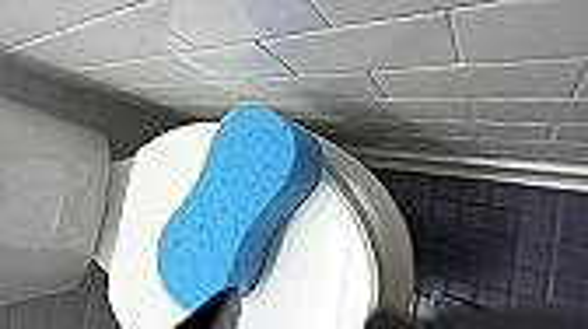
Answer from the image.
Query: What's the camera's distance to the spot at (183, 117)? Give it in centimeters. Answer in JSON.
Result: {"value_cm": 76.4}
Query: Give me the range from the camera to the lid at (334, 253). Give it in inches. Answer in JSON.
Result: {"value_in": 12.1}
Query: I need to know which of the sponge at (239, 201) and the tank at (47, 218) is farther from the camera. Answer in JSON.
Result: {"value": "tank"}
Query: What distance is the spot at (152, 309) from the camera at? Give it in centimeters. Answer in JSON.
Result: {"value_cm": 44.6}
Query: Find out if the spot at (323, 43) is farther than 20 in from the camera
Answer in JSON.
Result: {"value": false}
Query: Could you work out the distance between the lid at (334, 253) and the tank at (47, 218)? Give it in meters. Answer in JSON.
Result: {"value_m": 0.549}
